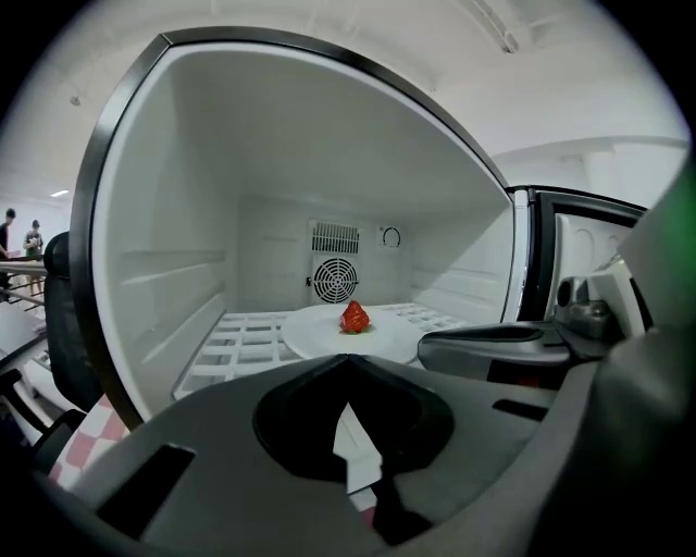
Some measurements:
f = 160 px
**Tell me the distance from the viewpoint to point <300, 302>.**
10.6 in

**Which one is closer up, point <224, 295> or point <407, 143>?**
point <407, 143>

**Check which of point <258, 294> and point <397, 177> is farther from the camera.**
point <258, 294>

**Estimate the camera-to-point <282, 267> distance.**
9.8 in

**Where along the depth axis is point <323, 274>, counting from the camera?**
10.7 in

